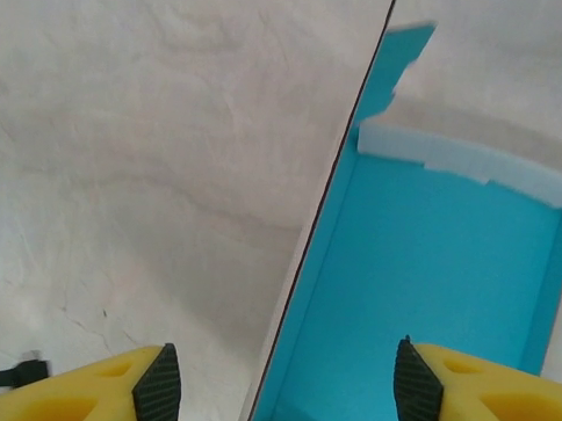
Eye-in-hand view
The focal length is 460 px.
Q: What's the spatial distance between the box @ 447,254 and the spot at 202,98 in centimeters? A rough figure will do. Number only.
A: 20
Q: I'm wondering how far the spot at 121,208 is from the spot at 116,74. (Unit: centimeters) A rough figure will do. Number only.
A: 11
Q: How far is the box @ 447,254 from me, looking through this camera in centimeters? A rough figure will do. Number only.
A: 28
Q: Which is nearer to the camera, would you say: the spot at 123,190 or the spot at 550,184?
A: spot at 550,184
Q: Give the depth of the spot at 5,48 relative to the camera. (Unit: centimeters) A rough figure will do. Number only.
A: 39
